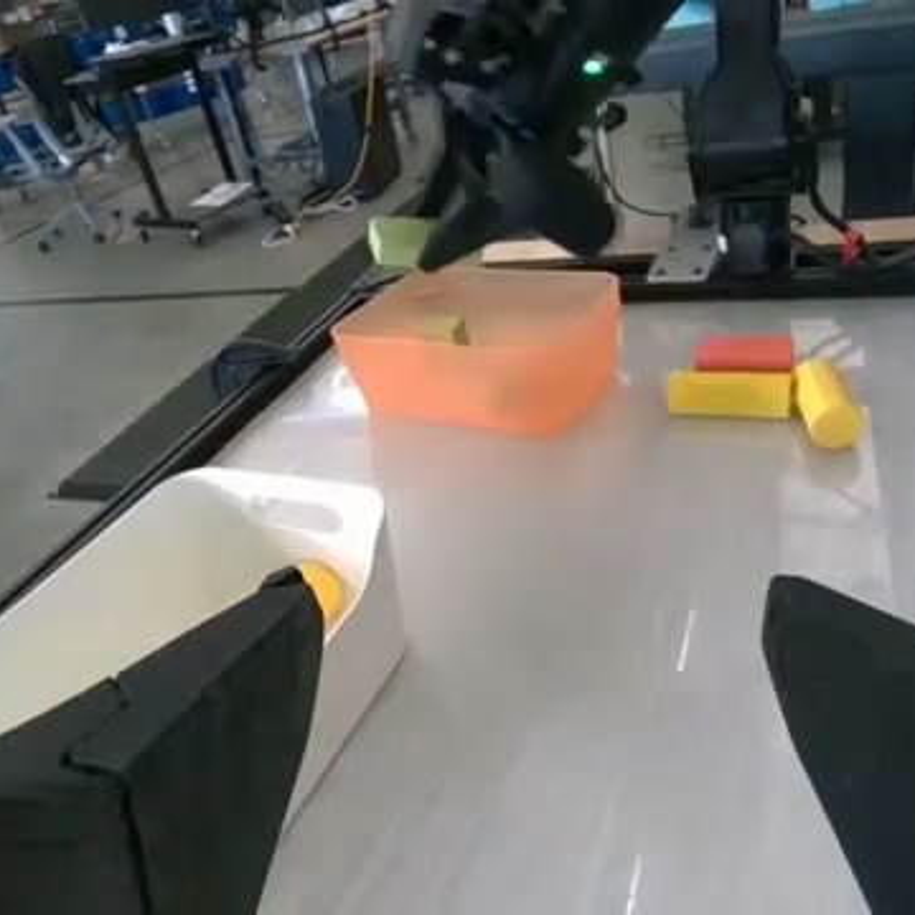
If this image were projected onto a see-through screen, is the red block seen at (728, 354) on the left or right for viewers on the projector's side?
right

If the red block seen at (728, 354) were pushed sideways toward the image's nearest edge, would it go left or right?
right

